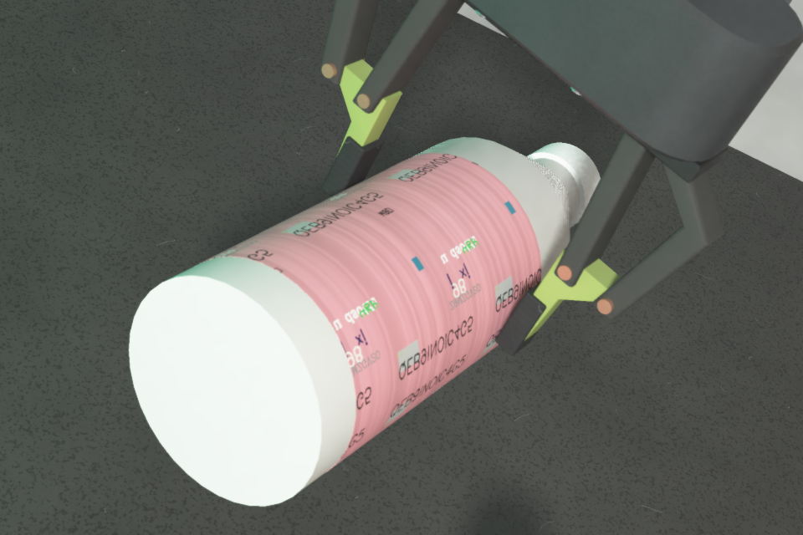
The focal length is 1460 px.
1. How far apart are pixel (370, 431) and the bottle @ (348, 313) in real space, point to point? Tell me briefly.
~36 mm
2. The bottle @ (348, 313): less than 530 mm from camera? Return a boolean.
True
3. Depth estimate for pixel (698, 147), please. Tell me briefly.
Roughly 373 mm.
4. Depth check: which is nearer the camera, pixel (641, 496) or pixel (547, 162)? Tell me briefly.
Pixel (547, 162), it seems.
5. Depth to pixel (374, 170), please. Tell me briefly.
About 703 mm from the camera.
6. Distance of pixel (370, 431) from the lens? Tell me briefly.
Around 396 mm.
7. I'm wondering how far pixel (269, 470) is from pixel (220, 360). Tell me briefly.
The distance is about 32 mm.
